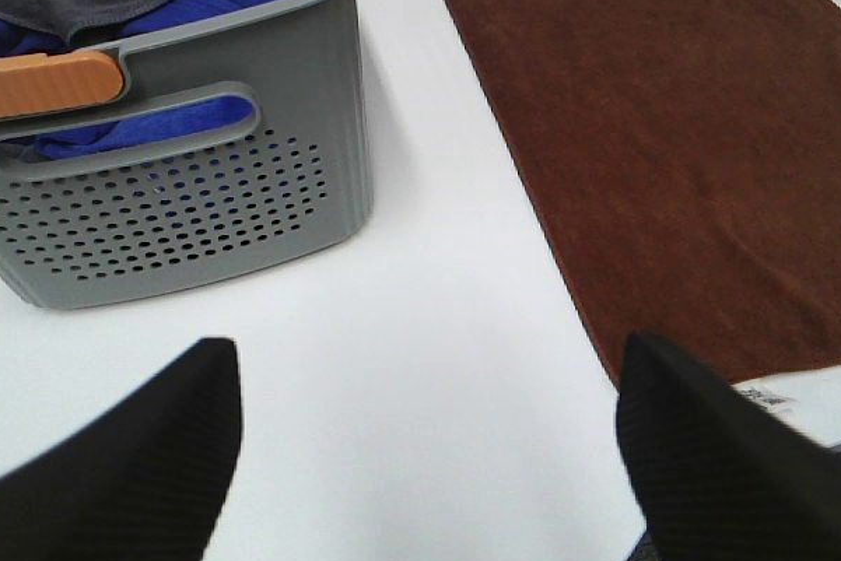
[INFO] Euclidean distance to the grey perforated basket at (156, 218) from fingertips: 295 millimeters
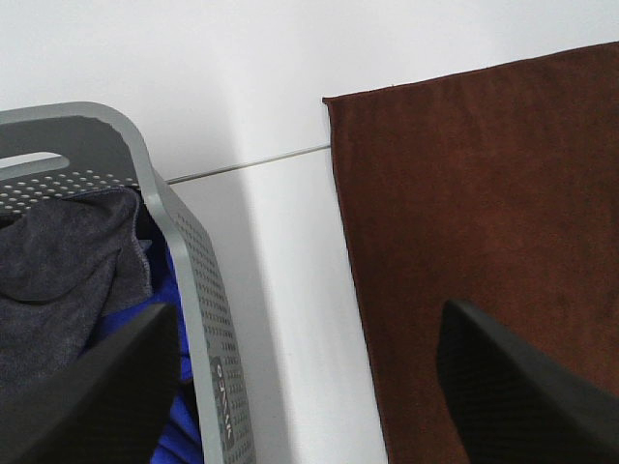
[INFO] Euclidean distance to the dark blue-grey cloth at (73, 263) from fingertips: 316 millimeters
